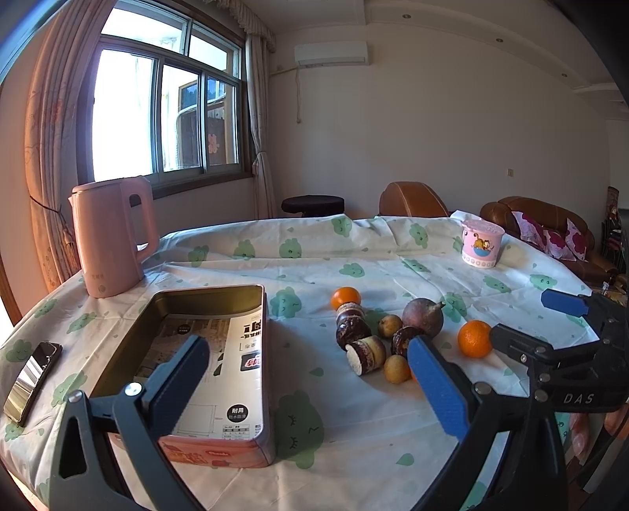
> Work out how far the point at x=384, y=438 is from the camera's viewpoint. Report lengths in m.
About 0.14 metres
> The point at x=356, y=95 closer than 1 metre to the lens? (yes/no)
No
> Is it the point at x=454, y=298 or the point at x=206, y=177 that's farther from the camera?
The point at x=206, y=177
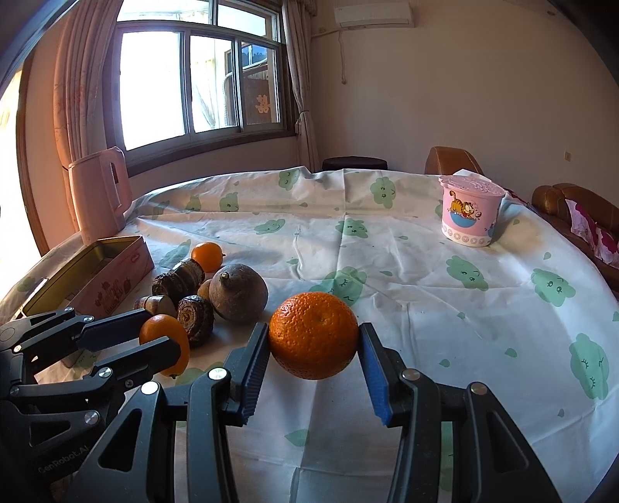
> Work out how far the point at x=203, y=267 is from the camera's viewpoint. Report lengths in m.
About 0.25 metres
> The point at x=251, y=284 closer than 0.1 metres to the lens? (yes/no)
No
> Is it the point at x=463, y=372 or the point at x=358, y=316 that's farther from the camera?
The point at x=358, y=316
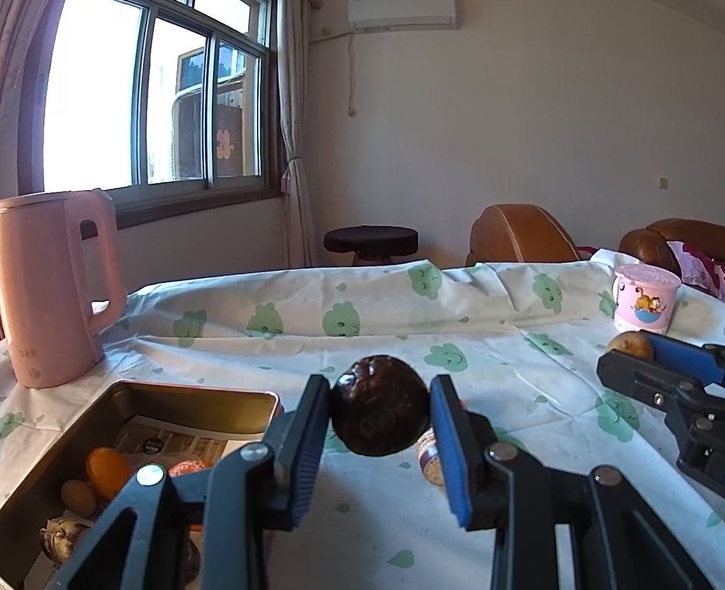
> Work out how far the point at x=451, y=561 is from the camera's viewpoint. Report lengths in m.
About 0.14 metres
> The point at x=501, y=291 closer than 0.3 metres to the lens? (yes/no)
No
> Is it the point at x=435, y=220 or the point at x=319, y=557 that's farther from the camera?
The point at x=435, y=220
